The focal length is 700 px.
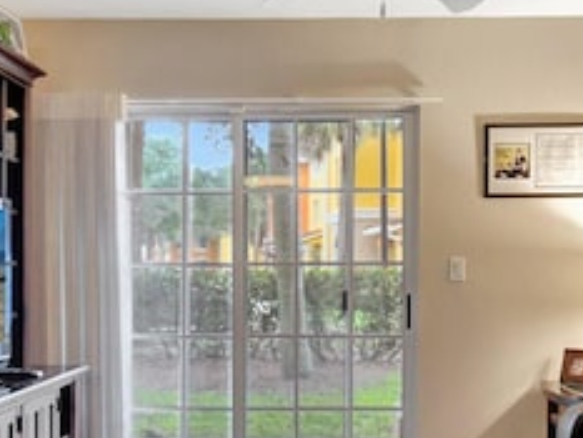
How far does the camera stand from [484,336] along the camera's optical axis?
3606 mm

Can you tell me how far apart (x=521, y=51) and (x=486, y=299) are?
130 centimetres

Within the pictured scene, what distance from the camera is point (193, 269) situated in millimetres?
3760

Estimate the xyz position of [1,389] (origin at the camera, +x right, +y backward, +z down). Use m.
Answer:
(-1.12, -2.71, 0.66)

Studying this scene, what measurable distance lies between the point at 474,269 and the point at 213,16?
189cm

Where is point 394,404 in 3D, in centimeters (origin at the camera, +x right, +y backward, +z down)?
(55, -370, 99)

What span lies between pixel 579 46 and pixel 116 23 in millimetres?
2424

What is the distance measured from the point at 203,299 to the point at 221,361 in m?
0.35

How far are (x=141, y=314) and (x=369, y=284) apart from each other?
1.24 m

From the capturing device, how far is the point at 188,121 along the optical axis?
378 centimetres

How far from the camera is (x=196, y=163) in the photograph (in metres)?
3.78

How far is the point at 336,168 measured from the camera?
3752 mm

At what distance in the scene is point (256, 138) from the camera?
12.4 ft

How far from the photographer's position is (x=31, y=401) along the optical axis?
2.86 metres

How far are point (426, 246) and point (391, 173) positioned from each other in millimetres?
431

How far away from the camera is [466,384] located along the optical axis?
360 cm

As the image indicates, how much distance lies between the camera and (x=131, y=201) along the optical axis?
379cm

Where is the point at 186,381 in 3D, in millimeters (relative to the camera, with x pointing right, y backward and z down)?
(-561, -3738, 876)
